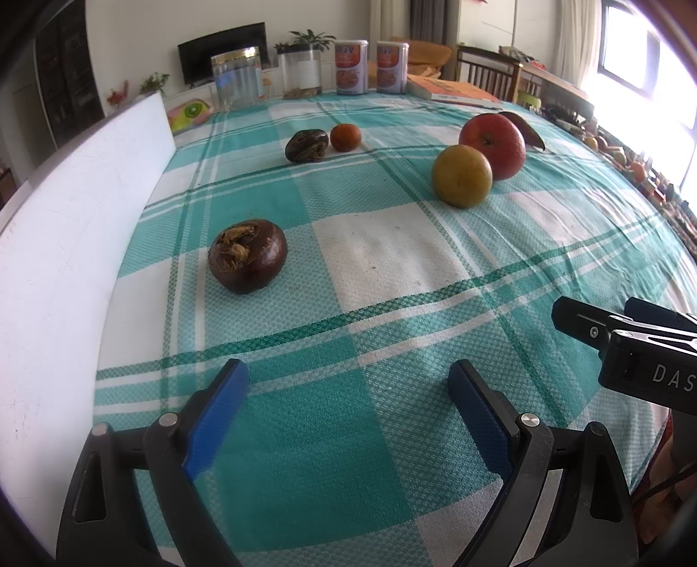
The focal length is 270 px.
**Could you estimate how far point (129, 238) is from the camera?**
0.174 meters.

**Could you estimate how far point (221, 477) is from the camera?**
0.081 meters.

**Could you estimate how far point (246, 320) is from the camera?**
0.130 meters.

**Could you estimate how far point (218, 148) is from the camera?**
0.281 meters.

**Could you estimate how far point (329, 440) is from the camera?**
0.094 meters.

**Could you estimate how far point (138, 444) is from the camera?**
0.052 meters.

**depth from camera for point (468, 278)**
0.145 meters.

